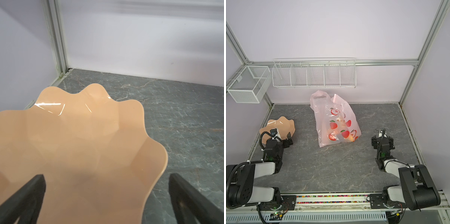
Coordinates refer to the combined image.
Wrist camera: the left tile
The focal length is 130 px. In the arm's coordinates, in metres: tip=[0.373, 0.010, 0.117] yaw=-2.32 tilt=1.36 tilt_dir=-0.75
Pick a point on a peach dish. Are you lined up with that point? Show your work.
Peach dish: at (78, 135)
Going straight down, the gripper lands at: (101, 220)
Offset right in the picture: about -0.047 m
Offset up in the picture: about 0.120 m
Picture right, in the arm's axes = (cos(yaw), sin(yaw)) = (cos(-2.32), sin(-2.32)) = (-0.681, -0.732)
Picture up, in the arm's axes = (-sin(yaw), cos(yaw)) = (0.732, -0.681)
Move = offset right * picture right + offset up * picture up = -0.047 * (-0.681, -0.732) + 0.120 * (0.732, -0.681) = (0.120, -0.047) m
Target = tip + move = (0.373, 0.010) + (0.120, -0.047) = (0.493, -0.037) m
Distance to move = sqrt(0.120^2 + (-0.047)^2) = 0.129 m
Lined up (within 0.02 m)? 0.129 >= 0.02, so no
